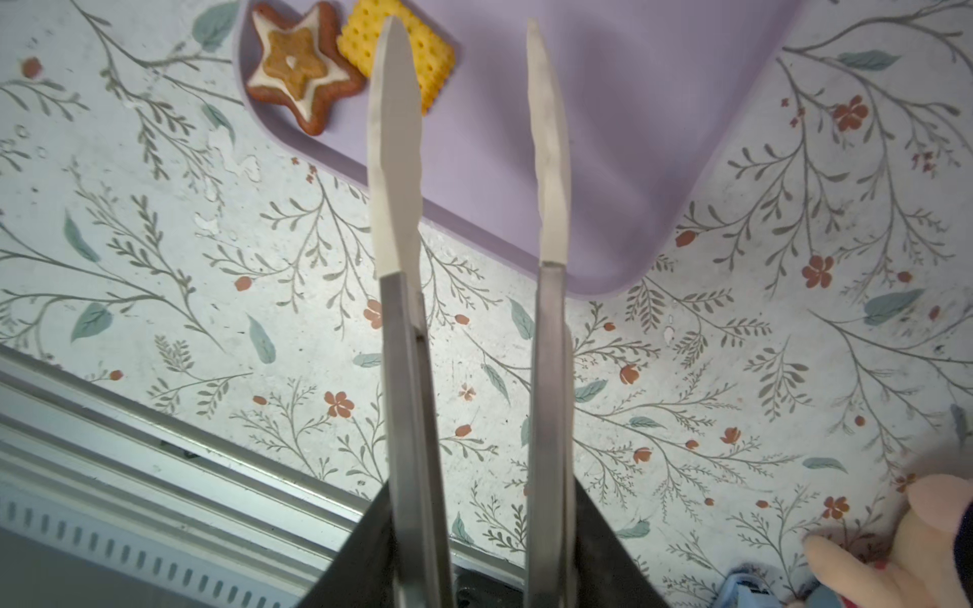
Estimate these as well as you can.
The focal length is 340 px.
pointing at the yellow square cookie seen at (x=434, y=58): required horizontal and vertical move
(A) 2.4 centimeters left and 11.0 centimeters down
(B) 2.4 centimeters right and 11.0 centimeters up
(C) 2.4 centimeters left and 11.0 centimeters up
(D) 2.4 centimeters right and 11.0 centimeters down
C
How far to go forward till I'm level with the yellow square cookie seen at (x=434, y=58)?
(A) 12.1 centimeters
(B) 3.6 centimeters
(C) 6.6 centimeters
A
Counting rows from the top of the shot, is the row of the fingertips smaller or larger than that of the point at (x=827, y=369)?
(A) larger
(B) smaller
A
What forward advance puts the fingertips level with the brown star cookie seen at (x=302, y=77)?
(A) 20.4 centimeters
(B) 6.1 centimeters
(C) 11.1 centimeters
C
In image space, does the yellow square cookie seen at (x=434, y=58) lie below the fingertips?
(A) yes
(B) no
B
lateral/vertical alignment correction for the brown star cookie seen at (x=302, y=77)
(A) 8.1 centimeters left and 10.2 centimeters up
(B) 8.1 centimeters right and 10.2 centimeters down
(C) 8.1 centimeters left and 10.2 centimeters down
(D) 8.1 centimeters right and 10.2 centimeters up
A
